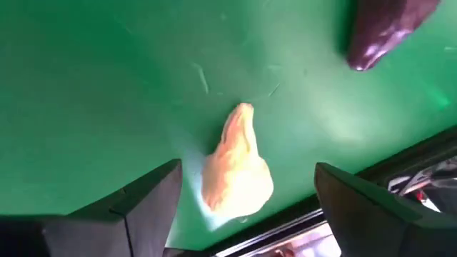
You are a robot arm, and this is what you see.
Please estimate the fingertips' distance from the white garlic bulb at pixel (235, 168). 1.5 centimetres
